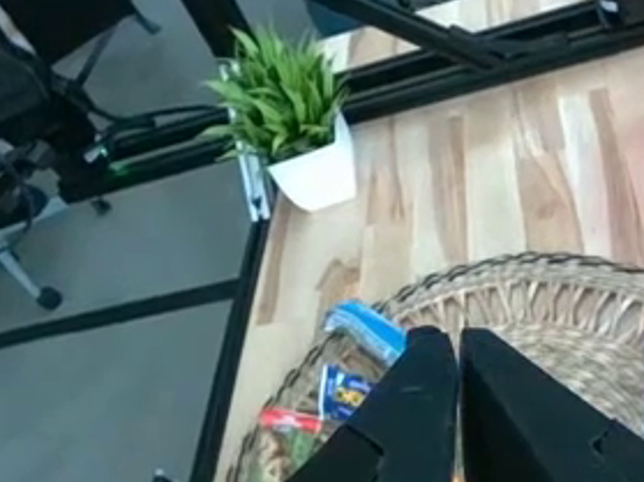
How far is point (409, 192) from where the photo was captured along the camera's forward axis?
0.65 meters

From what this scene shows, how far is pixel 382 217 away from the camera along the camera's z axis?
64.0 centimetres

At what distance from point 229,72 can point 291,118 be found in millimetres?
71

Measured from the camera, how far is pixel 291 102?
60.3cm

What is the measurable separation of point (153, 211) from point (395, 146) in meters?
1.73

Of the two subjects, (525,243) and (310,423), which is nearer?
(310,423)

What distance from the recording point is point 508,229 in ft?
1.87

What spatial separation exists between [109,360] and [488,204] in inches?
60.17

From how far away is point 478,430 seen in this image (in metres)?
0.09

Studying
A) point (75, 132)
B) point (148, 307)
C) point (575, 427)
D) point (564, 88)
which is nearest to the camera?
point (575, 427)

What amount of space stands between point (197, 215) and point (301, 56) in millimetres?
1650

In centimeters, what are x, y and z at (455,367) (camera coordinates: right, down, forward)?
(1.6, 1.5, 9.0)

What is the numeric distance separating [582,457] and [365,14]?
2.126ft

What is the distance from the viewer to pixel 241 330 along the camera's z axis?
619 mm

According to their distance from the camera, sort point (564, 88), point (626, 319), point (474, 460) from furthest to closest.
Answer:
1. point (564, 88)
2. point (626, 319)
3. point (474, 460)

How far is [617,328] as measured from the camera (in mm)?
465

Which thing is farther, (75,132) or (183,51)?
(183,51)

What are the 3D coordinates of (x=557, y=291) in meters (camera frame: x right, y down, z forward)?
(0.163, 0.035, 0.506)

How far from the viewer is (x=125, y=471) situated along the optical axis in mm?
1661

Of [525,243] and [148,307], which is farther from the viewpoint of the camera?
[148,307]

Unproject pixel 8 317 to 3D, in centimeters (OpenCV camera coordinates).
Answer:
(-89.5, 21.9, 225.9)

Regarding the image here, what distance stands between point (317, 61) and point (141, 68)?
2.58 m

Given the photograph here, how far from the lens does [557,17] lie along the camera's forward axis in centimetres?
70.6
